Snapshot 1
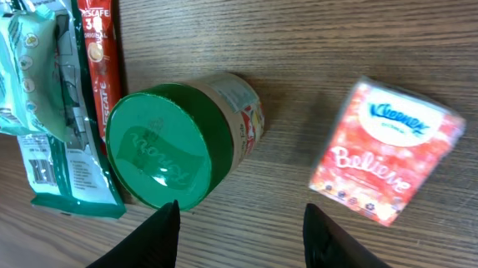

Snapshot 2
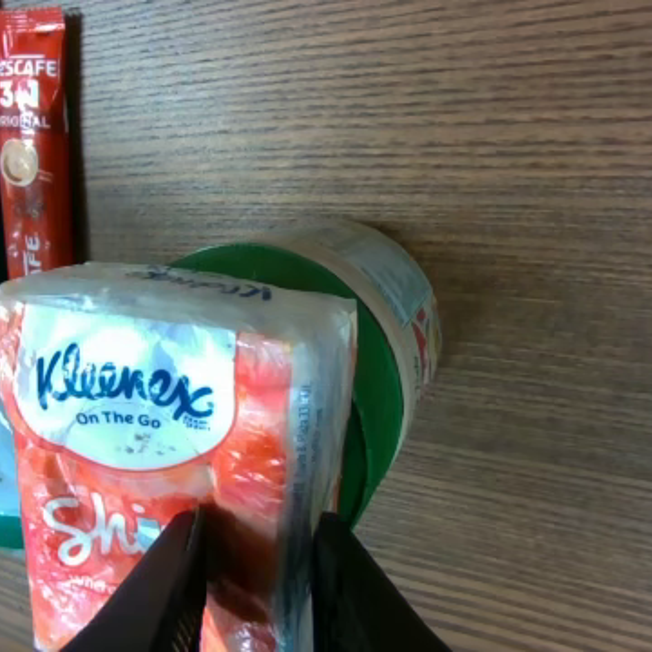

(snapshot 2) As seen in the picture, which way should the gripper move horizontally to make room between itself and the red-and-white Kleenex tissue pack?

right

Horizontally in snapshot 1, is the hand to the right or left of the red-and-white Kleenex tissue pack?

left

